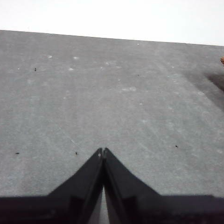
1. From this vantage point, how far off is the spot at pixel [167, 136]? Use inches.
13.0 in
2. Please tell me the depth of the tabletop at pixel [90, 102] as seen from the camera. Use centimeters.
37.8 cm
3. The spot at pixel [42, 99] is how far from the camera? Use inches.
14.4 in
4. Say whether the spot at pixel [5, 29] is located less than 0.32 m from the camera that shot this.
No
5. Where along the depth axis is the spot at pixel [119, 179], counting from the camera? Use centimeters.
9.1 cm
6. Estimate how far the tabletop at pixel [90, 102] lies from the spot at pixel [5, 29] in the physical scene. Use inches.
18.0 in
